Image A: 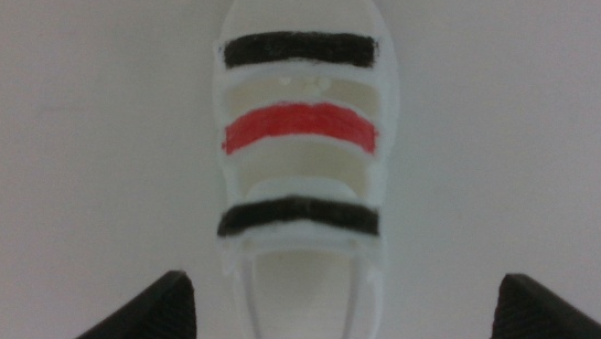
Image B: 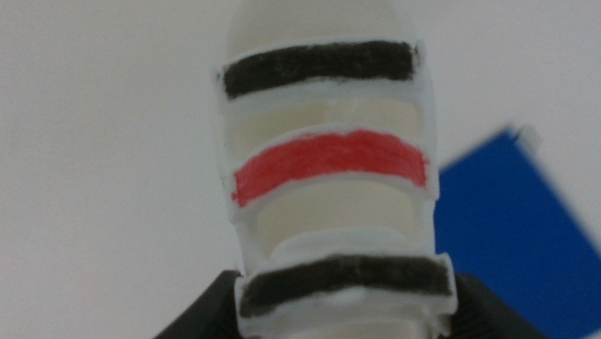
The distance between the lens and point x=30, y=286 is 27.3 cm.
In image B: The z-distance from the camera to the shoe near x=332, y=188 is 10.7 cm.
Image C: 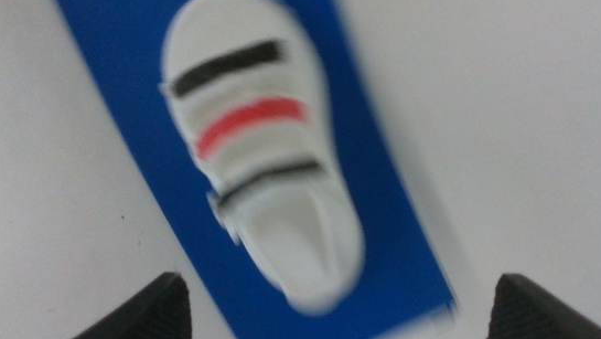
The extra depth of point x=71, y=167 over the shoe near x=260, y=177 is 2.9 cm.
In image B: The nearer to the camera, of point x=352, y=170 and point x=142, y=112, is point x=352, y=170.
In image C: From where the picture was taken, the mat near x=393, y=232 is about 22.4 cm away.
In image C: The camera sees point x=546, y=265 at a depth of 22.8 cm.
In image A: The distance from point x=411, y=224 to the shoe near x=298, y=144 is 6.0 cm.
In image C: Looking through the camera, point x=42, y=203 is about 22.1 cm away.
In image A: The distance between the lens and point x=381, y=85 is 16.7 cm.
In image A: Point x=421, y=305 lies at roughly 17.6 cm from the camera.
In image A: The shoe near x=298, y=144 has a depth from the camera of 13.8 cm.
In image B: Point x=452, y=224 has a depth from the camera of 21.7 cm.
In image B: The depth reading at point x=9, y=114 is 26.5 cm.
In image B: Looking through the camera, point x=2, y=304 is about 27.8 cm away.
